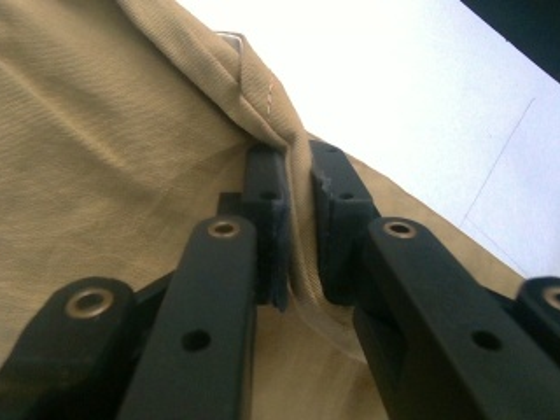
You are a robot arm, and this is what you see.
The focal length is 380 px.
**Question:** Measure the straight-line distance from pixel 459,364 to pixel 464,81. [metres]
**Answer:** Around 0.323 metres, point to point.

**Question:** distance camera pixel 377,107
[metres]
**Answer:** Roughly 0.265 metres from the viewpoint.

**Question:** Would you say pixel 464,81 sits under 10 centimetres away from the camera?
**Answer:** No

